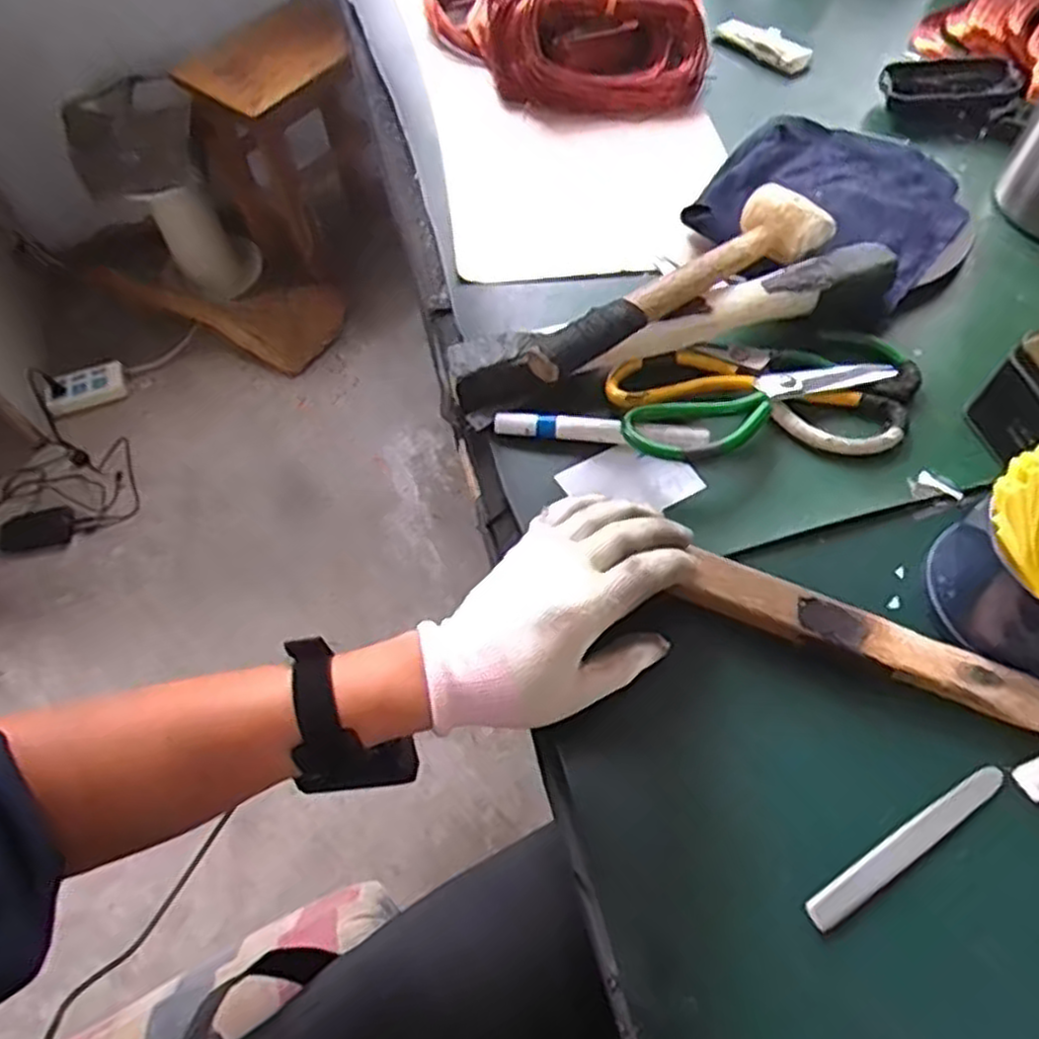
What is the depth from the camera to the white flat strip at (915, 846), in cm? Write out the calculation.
Edge pixels: (812, 922), (1000, 769)
Physical span across the view ≈ 12.4 cm
Apparent span = √((1000 − 812)² + (922 − 769)²) = 242 px
Focal length ≈ 760 px
Distance from the camera = focal length × physical span / apparent span = 760 × 12.4 / 242 = 38.9 cm
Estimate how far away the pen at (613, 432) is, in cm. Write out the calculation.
Edge pixels: (492, 422), (710, 439)
Physical span across the view ≈ 14.5 cm
Apparent span = √((710 − 492)² + (439 − 422)²) = 219 px
Distance from the camera = focal length × physical span / apparent span = 760 × 14.5 / 219 = 50.3 cm
